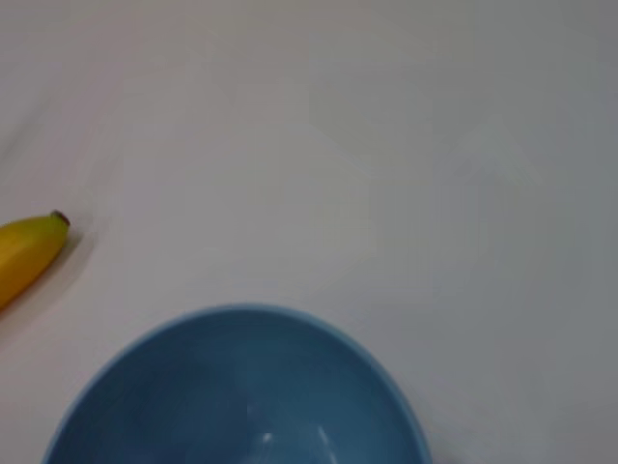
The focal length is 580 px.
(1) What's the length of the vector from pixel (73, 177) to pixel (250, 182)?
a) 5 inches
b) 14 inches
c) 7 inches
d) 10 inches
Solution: a
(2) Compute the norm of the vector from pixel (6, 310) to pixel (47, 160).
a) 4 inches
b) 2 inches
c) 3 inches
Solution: a
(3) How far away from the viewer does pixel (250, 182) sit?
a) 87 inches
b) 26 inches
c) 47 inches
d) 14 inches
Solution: d
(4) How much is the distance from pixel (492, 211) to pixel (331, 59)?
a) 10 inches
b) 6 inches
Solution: b
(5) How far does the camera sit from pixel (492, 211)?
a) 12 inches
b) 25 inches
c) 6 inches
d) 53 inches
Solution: a
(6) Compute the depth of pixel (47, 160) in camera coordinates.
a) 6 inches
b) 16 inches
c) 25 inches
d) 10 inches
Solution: b
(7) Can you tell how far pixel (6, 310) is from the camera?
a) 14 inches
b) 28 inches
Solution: a
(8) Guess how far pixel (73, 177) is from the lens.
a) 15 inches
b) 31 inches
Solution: a
